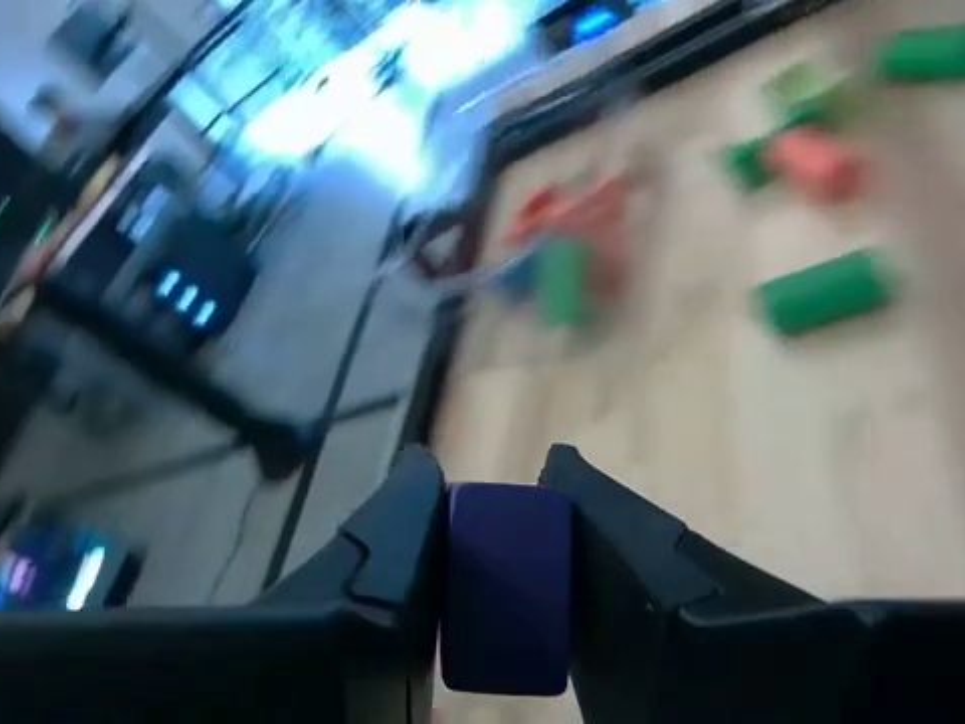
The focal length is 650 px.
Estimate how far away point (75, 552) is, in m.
2.707
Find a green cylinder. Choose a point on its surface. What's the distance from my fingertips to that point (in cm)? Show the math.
Where the fingertips would meet: pixel (486, 482), depth ≈ 11.0 cm
Green cylinder: pixel (833, 290), depth ≈ 34.0 cm
Forward = object depth − fingertip depth = 34.0 − 11.0 = 23.0 cm
Right of the fingertips ≈ 20.4 cm
Down from the fingertips ≈ -6.0 cm
Distance = √(forward² + right² + down²) = √(23.0² + 20.4² + (-6.0)²) = 31.3 cm
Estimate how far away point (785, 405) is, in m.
0.345
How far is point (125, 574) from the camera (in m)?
2.554
